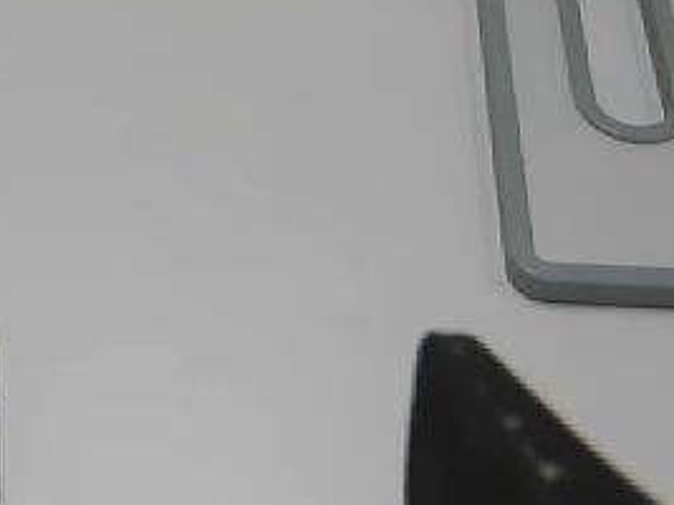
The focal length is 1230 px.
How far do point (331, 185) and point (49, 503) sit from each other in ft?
0.46

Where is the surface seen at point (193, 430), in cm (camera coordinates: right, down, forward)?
(-4.3, 5.2, 37.2)

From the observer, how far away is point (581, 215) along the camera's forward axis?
0.41 metres

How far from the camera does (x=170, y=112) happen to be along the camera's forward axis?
43.9cm

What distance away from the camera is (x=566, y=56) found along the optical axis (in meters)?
0.45

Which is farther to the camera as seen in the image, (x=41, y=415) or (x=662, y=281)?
(x=662, y=281)

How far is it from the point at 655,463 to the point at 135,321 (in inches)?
6.14

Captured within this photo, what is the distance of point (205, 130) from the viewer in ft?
1.43

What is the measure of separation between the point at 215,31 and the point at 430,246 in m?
0.12

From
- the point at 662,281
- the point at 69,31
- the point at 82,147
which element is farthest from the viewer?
the point at 69,31

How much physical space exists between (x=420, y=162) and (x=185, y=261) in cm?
8.9

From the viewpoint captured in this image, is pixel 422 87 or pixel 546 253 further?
pixel 422 87

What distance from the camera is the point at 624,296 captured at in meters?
0.40

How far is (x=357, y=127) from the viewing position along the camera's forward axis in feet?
1.44

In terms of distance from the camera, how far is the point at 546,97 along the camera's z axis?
0.44 metres

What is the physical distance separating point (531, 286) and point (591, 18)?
12.4 cm

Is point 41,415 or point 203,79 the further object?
point 203,79

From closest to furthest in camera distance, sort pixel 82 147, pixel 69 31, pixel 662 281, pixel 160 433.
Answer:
pixel 160 433 < pixel 662 281 < pixel 82 147 < pixel 69 31

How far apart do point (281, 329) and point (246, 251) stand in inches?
1.21

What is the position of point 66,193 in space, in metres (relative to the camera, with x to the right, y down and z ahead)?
(-0.092, -0.020, 0.417)

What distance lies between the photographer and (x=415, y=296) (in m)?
0.40

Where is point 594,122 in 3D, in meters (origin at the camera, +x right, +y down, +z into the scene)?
(0.087, -0.045, 0.434)

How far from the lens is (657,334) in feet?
1.31
